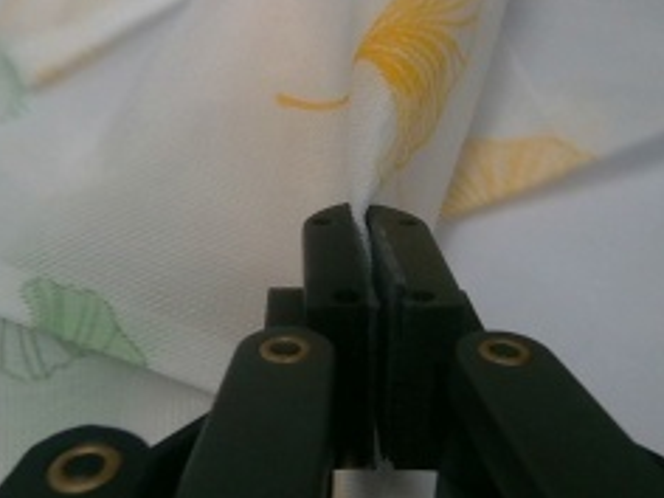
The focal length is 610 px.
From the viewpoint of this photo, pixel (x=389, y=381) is 84mm away.
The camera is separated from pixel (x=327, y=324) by 87mm.
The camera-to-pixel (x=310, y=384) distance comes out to 72mm.
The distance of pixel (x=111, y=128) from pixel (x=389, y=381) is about 122mm.
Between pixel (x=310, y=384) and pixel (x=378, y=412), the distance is 21mm.
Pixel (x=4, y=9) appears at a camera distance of 201mm.
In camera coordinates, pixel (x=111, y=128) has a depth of 170mm.
